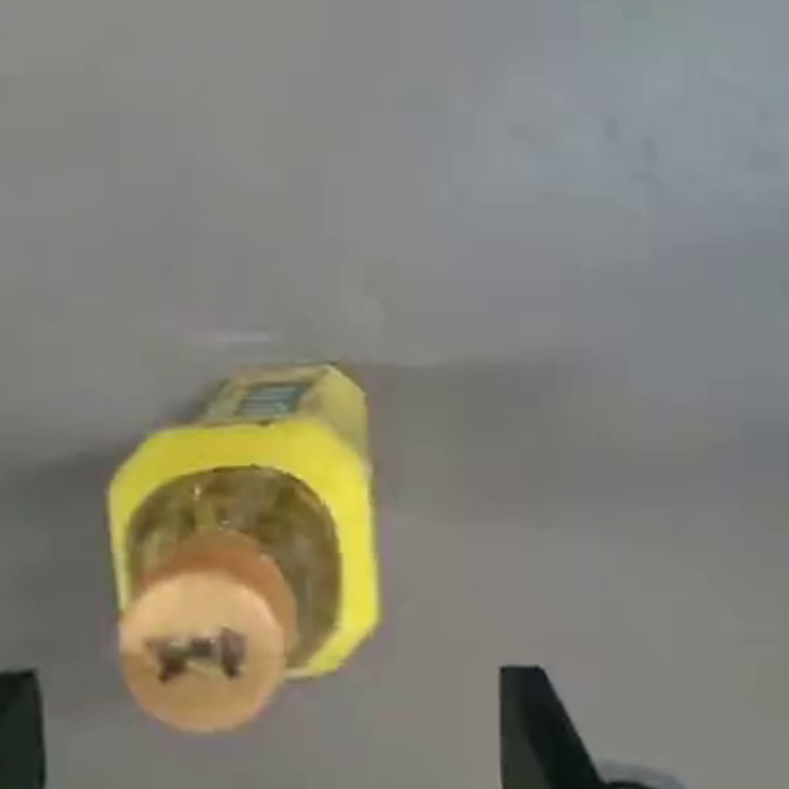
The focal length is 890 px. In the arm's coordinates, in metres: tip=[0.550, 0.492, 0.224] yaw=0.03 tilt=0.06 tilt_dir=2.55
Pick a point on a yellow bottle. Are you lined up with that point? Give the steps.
Yellow bottle: pixel (239, 508)
Spot straight below the gripper: (277, 684)
Error right in the picture ≈ -0.010 m
Error up in the picture ≈ 0.025 m
Picture right, in the arm's axes = (cos(yaw), sin(yaw)) = (cos(0.03), sin(0.03)) = (1.000, 0.030)
Picture up, in the arm's axes = (-sin(yaw), cos(yaw)) = (-0.030, 1.000)
Move = error right * picture right + error up * picture up = -0.010 * (1.000, 0.030) + 0.025 * (-0.030, 1.000) = (-0.011, 0.025) m
Goal = tip + move = (0.550, 0.492) + (-0.011, 0.025) = (0.539, 0.517) m
Length of the move = sqrt((-0.011)^2 + 0.025^2) = 0.027 m
Lined up (within 0.02 m)? 0.027 >= 0.02, so no
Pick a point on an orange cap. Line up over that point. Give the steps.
Orange cap: pixel (209, 627)
Spot straight below the gripper: (277, 684)
Error right in the picture ≈ -0.011 m
Error up in the picture ≈ 0.012 m
Picture right, in the arm's axes = (cos(yaw), sin(yaw)) = (cos(0.03), sin(0.03)) = (1.000, 0.030)
Picture up, in the arm's axes = (-sin(yaw), cos(yaw)) = (-0.030, 1.000)
Move = error right * picture right + error up * picture up = -0.011 * (1.000, 0.030) + 0.012 * (-0.030, 1.000) = (-0.011, 0.012) m
Goal = tip + move = (0.550, 0.492) + (-0.011, 0.012) = (0.539, 0.504) m
Length of the move = sqrt((-0.011)^2 + 0.012^2) = 0.016 m
Lined up before the move (within 0.02 m)? 0.016 < 0.02, so yes
